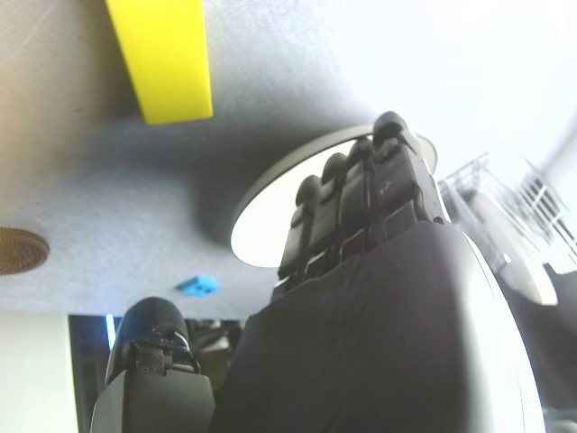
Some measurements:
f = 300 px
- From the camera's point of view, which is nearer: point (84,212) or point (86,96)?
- Closer: point (86,96)
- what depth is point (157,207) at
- Around 20.2 cm.
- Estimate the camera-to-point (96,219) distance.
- Depth: 18.8 cm.
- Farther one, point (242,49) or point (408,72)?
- The more distant is point (408,72).
